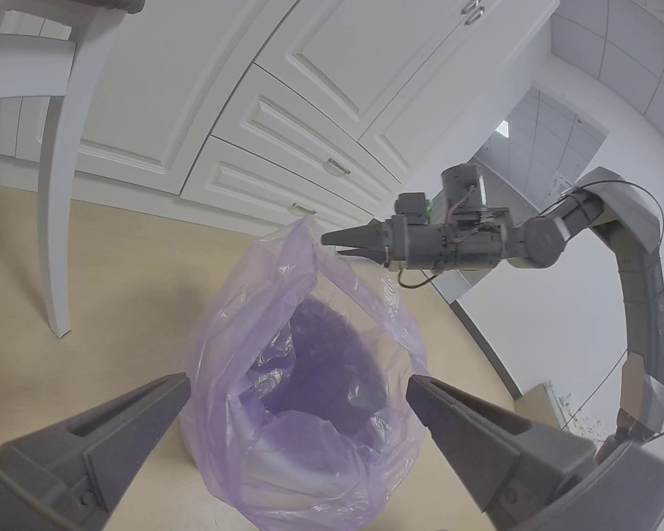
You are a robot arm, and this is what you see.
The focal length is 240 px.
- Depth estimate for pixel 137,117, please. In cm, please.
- 32.8 centimeters
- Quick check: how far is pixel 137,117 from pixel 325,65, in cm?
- 42.9 centimeters
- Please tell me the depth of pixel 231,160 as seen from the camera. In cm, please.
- 53.0 centimeters
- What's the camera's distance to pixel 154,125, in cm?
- 36.1 centimeters
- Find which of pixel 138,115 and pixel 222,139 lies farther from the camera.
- Pixel 222,139
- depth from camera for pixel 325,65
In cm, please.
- 45.9 centimeters
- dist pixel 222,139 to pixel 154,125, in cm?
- 15.6 centimeters
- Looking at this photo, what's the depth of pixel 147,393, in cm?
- 6.1 centimeters
